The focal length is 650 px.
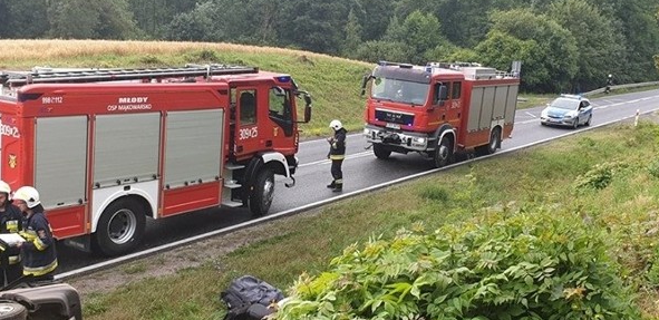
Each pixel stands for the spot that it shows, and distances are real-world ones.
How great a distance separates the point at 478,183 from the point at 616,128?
52.6 ft

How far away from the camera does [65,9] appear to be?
2215 inches

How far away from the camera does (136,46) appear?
105 feet

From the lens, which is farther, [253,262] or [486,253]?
[253,262]

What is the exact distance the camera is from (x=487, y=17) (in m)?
75.4

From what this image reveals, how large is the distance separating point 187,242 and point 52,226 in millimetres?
2184

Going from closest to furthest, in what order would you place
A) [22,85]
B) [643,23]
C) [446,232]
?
[446,232] → [22,85] → [643,23]

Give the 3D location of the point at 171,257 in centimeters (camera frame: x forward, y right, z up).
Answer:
(945, -224, -138)

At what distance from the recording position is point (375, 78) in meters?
17.0

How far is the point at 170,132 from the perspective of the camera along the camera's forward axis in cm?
972

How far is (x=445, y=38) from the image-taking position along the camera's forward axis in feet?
247

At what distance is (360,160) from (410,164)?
1368 mm

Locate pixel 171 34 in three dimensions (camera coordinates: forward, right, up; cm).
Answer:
(6959, -1650, 1317)

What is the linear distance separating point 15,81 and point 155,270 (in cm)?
296

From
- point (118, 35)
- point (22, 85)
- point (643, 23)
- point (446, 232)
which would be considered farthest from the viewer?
point (643, 23)

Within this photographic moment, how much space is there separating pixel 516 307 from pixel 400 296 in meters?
0.68

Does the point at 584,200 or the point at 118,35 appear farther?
the point at 118,35

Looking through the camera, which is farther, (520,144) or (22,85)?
(520,144)

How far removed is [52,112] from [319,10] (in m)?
68.9

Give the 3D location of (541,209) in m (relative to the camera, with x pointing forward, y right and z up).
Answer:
(4.40, 1.45, -0.34)

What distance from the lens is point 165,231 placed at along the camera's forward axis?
10.7 meters

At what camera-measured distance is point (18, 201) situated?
23.7ft

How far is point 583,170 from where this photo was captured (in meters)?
16.6
